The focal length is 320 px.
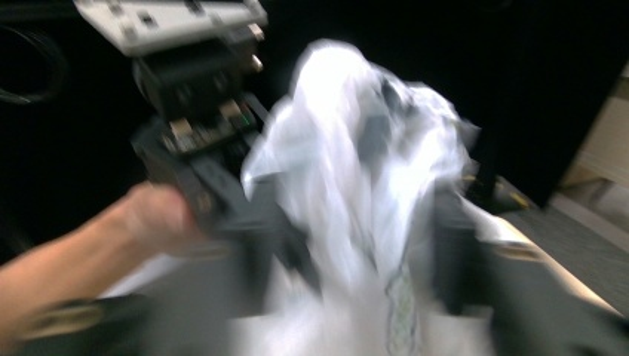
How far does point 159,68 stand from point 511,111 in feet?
5.141

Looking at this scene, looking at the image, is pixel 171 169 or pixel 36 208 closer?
pixel 171 169

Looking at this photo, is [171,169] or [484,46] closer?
[171,169]

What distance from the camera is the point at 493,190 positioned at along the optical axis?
1.633m

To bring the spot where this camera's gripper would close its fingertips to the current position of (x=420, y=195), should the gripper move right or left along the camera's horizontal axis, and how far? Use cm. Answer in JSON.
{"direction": "right", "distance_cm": 2.0}

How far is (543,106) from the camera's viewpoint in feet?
4.162

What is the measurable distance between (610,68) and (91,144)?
1825mm

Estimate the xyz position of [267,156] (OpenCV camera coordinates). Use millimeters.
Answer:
(-13, -6, 92)

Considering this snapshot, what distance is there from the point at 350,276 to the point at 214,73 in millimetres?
108

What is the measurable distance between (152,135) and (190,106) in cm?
2.7

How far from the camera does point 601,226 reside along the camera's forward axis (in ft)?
5.132

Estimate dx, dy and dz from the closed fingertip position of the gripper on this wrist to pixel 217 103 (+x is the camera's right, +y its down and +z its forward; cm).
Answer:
(-5.6, -4.3, 4.5)

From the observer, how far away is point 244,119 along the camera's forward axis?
165 millimetres

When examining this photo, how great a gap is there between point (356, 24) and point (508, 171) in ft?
3.233

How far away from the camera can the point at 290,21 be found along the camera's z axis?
109.3 centimetres

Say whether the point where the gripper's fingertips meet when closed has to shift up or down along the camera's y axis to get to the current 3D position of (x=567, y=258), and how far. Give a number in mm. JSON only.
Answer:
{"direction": "down", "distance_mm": 356}

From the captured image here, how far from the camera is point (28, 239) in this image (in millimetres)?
1271

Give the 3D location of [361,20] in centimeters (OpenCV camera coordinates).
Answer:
(17.3, -57.6, 117.4)

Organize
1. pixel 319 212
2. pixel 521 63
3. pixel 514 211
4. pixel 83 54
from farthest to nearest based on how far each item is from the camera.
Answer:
1. pixel 514 211
2. pixel 521 63
3. pixel 83 54
4. pixel 319 212

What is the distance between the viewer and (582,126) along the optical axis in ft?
3.903

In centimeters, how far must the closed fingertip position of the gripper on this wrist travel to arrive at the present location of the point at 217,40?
9.7

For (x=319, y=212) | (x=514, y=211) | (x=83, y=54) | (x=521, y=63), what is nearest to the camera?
(x=319, y=212)

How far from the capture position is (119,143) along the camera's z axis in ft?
3.988

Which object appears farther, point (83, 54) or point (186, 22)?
point (83, 54)

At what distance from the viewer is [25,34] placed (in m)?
0.976

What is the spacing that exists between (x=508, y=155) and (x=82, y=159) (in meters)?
1.779

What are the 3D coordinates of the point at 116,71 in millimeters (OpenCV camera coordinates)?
(-674, -361, 1094)
